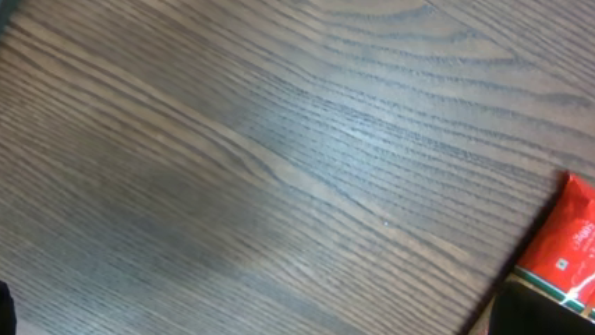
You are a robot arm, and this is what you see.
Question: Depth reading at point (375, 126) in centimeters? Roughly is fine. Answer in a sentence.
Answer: The distance from the camera to point (375, 126) is 28 cm.

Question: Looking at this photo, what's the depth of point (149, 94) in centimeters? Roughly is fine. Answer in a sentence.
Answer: Point (149, 94) is at a depth of 26 cm.

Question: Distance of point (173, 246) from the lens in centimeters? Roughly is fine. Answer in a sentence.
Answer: The camera's distance to point (173, 246) comes out to 27 cm.

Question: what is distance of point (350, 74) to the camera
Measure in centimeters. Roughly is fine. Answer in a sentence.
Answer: From the viewpoint of this photo, point (350, 74) is 27 cm away.

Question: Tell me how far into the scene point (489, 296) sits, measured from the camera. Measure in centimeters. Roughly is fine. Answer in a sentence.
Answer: The camera is separated from point (489, 296) by 30 cm.

